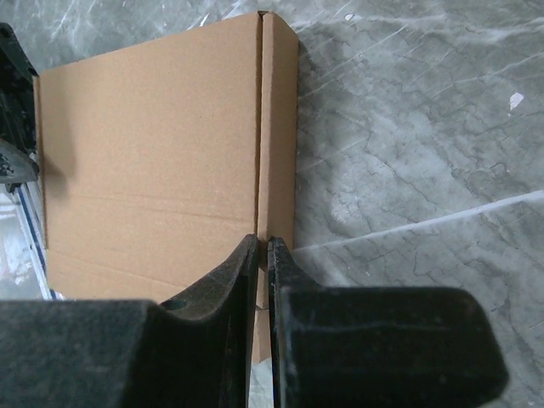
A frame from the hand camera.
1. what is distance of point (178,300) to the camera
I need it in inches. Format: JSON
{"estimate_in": 3.2}
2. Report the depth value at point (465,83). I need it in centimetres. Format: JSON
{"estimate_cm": 12.5}
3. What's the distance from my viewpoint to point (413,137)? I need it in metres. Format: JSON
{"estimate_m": 0.137}
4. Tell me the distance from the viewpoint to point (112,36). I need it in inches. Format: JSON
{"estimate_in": 10.8}
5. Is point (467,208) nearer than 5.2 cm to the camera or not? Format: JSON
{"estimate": false}
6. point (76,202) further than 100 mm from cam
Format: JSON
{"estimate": true}
